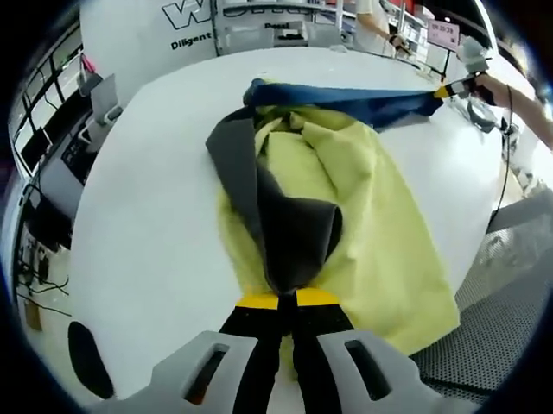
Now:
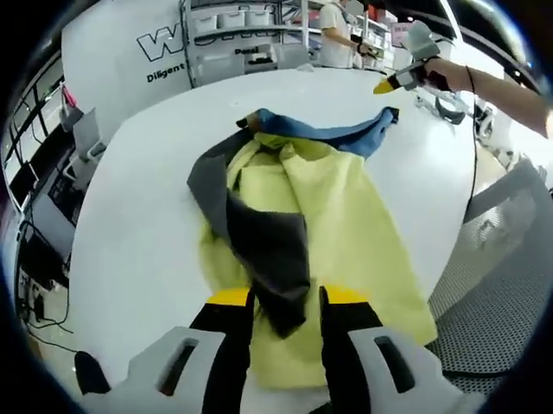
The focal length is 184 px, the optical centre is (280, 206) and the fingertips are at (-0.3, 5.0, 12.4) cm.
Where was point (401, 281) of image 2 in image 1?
[429, 272]
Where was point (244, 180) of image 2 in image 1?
[270, 147]
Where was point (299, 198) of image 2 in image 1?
[328, 177]
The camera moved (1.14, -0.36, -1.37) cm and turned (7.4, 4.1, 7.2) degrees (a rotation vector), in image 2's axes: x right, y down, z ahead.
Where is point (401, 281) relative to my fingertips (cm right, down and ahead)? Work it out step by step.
In image 1: (429, 272)
Lens distortion: too large to triangulate
Depth ≈ 13.6 cm
Right of the camera ≈ 11.4 cm
Down from the camera ≈ 7.1 cm
Offset = (right, down, depth) - fingertips = (11.4, 7.1, 13.6) - (-0.3, 5.0, 12.4) = (11.7, 2.1, 1.2) cm
Between the fingers? no
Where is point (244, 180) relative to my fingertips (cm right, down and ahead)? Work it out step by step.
In image 1: (270, 147)
Lens distortion: small
Without the rotation = (270, 147) rotated by (-7.4, -4.1, -7.2) degrees = (252, 174)
Disparity in x = 252 - 244 = 8 px, too small to triangulate
Depth ≈ 21.1 cm
Right of the camera = (x - centre x) · depth / focal length = (244 - 280) · 21.1 / 184 = -4.1 cm
Down from the camera = (y - centre y) · depth / focal length = (180 - 206) · 21.1 / 184 = -3.0 cm
Offset = (right, down, depth) - fingertips = (-4.1, -3.0, 21.1) - (-0.3, 5.0, 12.4) = (-3.8, -8.0, 8.7) cm
Between the fingers? no
